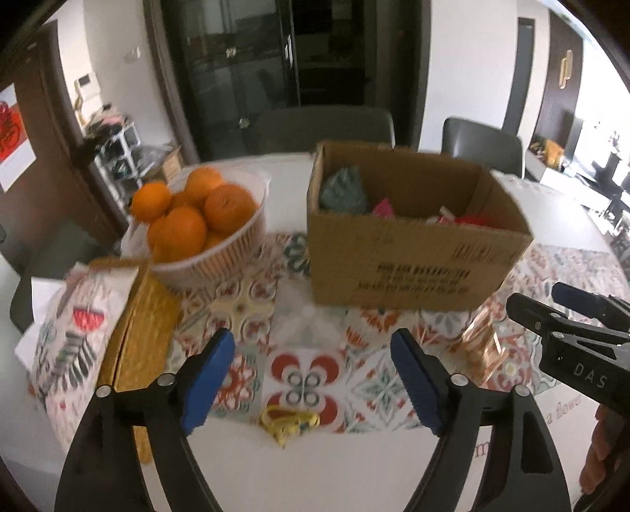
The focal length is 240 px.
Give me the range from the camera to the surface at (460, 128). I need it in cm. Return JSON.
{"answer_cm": 53.5}
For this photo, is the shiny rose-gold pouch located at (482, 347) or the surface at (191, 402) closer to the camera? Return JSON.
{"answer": "surface at (191, 402)"}
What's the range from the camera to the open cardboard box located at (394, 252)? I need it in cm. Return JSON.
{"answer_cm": 21.0}
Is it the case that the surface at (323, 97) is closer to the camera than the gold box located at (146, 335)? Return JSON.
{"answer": false}
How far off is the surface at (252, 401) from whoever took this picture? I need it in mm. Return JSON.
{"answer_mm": 238}
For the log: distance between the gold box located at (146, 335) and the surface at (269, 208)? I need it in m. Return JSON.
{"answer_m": 0.308}
